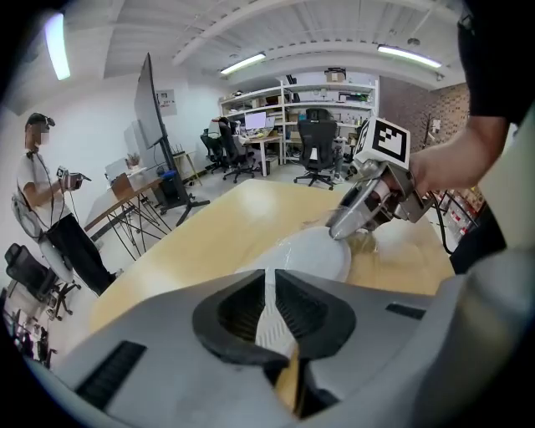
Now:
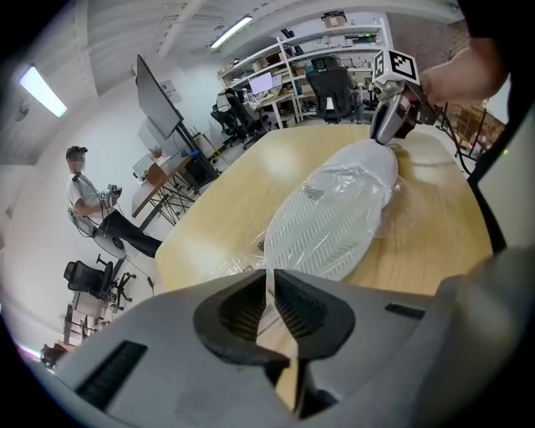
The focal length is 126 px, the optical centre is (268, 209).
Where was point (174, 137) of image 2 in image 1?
[155, 150]
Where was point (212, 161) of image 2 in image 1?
[189, 184]
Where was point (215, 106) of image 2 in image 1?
[206, 130]
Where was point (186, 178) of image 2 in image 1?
[157, 195]
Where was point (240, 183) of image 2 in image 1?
[191, 256]
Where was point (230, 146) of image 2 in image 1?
[210, 173]
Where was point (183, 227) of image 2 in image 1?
[118, 294]
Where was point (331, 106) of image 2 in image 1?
[315, 156]
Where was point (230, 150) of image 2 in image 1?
[210, 176]
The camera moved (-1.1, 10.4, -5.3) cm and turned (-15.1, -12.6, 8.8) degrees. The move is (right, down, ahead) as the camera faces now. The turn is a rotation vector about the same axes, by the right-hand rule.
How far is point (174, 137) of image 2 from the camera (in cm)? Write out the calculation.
In image 1: (155, 150)
Lens distortion: too large to triangulate
Depth by eye ≈ 165.8 cm
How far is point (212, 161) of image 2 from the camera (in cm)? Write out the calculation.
In image 1: (189, 184)
Lens distortion: too large to triangulate
Depth by eye ≈ 269.0 cm
